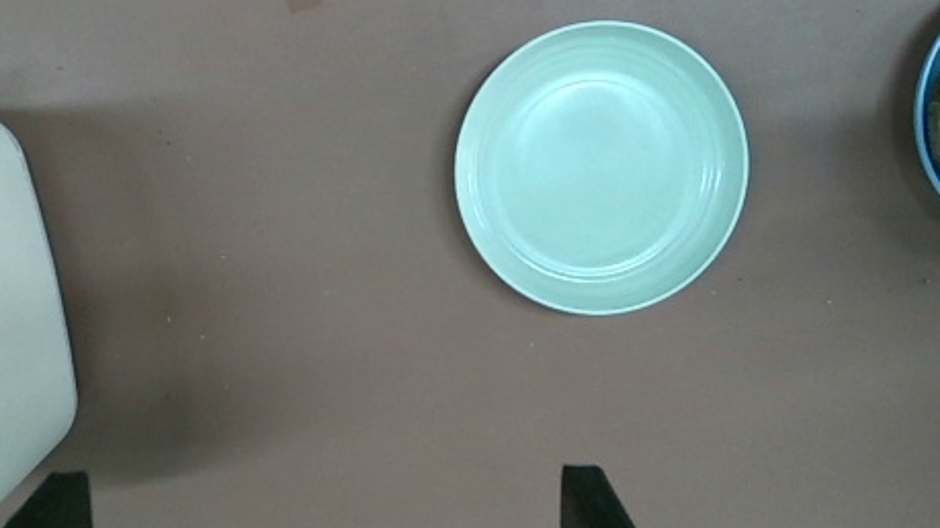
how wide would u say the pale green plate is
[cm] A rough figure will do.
20cm wide.
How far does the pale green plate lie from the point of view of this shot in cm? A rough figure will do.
55cm.
